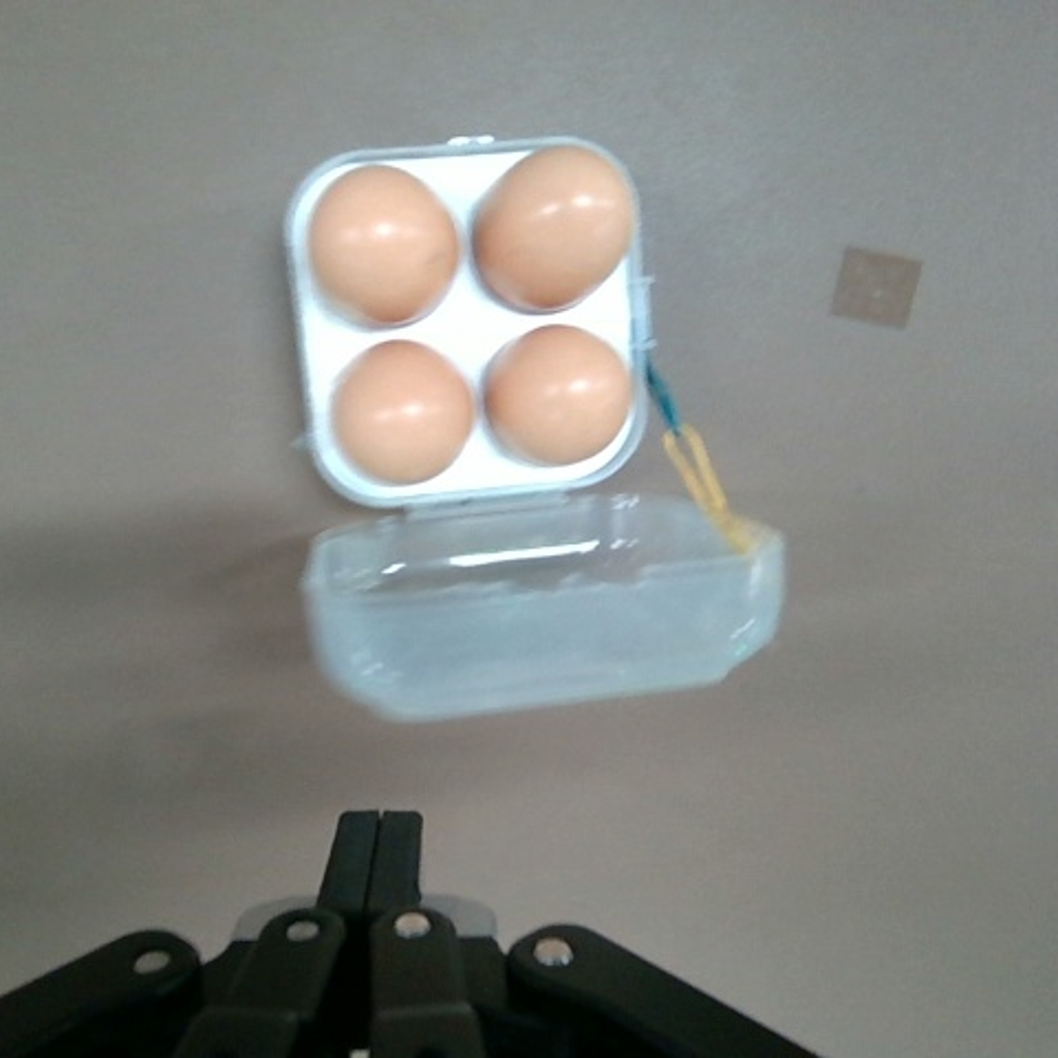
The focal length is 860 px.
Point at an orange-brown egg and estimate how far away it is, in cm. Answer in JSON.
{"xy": [386, 252], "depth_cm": 22.0}
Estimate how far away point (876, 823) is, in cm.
33.5
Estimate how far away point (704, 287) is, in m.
0.29
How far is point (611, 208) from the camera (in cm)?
22.0
